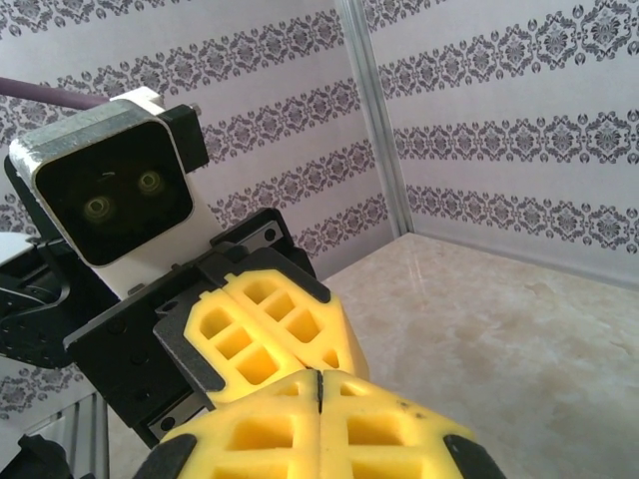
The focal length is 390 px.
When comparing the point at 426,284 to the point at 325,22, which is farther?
the point at 325,22

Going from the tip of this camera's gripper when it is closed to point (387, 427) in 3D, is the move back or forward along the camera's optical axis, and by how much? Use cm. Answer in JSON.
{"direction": "back", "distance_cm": 2.2}

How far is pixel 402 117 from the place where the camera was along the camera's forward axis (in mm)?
833

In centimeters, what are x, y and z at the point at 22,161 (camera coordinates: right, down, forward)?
(-8.2, -2.3, 10.7)

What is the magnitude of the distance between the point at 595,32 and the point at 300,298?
570mm

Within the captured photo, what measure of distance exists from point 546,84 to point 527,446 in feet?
1.572

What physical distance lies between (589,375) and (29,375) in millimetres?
826

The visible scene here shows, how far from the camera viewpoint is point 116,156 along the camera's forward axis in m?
0.117

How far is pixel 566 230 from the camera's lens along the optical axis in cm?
62.6

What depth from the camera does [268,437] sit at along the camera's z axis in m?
0.073

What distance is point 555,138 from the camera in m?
0.580

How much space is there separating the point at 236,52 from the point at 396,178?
1.445ft

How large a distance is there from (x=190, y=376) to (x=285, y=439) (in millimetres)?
53

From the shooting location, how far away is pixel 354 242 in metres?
0.934

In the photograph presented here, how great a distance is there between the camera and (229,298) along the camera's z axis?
0.438 ft

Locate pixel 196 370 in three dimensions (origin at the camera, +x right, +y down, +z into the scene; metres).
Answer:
(-0.036, 0.037, 0.114)

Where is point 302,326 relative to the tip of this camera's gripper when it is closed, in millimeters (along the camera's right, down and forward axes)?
(-6, -9, 32)

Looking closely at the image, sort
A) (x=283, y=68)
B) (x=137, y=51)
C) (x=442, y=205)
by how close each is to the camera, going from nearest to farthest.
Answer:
1. (x=137, y=51)
2. (x=283, y=68)
3. (x=442, y=205)

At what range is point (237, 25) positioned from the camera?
70.8 centimetres

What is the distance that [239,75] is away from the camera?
2.389 ft

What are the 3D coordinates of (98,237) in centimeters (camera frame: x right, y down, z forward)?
(-7.1, -0.2, 12.5)

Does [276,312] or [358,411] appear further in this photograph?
[276,312]

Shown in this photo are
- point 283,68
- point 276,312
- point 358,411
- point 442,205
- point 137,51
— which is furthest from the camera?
point 442,205

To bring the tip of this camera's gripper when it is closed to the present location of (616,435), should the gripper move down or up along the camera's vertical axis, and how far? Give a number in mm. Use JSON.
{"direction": "down", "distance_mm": 149}

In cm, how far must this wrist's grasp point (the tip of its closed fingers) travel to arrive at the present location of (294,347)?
2.5

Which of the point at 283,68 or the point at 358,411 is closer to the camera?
the point at 358,411
